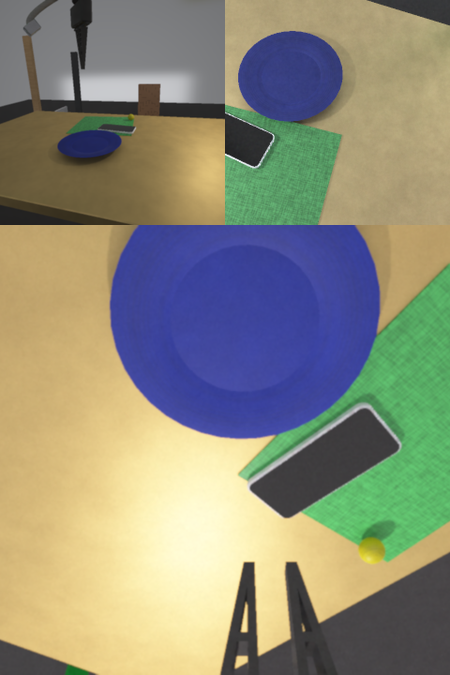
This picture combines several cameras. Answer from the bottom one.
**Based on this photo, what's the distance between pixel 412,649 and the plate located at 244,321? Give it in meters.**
2.446 m

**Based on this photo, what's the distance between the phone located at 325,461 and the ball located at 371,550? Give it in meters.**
0.140 m

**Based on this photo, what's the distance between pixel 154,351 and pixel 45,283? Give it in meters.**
0.097 m

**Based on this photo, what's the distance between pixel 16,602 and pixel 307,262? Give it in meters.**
0.569 m

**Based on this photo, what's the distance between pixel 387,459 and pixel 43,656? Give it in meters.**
2.384 m

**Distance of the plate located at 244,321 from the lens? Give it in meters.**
0.345 m

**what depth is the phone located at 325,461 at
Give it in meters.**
0.429 m

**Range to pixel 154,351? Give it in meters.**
0.354 m

